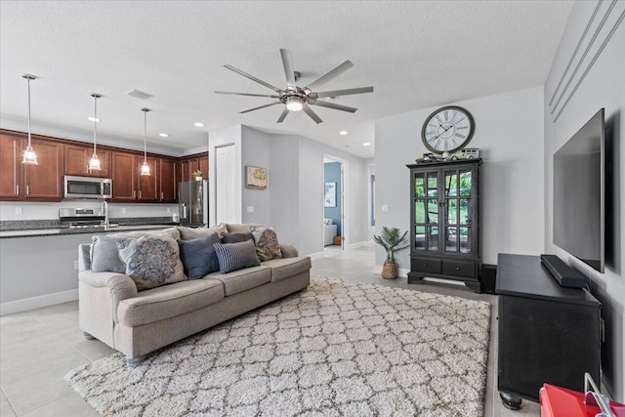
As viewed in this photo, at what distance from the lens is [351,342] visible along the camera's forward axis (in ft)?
7.97

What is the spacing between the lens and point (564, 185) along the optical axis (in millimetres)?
2180

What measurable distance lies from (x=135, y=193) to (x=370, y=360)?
19.7 ft

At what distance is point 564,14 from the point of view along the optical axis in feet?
7.53

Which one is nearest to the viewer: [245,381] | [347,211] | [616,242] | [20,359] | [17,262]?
[616,242]

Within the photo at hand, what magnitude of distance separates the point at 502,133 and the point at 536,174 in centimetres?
68

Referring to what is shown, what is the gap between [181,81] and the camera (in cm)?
347

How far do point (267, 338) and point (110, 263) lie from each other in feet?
4.84

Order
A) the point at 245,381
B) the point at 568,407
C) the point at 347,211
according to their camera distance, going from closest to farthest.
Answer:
the point at 568,407
the point at 245,381
the point at 347,211

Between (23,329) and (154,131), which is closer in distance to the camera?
(23,329)

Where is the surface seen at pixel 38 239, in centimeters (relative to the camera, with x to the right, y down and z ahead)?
(-328, 37, 353)

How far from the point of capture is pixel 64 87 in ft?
11.8

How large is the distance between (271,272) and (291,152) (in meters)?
3.32

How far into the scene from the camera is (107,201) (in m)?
5.93

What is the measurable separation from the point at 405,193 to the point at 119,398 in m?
4.18

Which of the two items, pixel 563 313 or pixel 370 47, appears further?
pixel 370 47

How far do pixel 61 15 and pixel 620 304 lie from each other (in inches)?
158

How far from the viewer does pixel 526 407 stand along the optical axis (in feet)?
5.49

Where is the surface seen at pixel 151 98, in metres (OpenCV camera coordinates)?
(-2.17, -1.49, 3.99)

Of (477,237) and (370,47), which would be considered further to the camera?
(477,237)

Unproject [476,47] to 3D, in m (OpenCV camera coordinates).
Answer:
(1.54, -1.52, 2.78)

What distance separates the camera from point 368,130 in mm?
5699

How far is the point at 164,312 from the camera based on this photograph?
2.24 meters
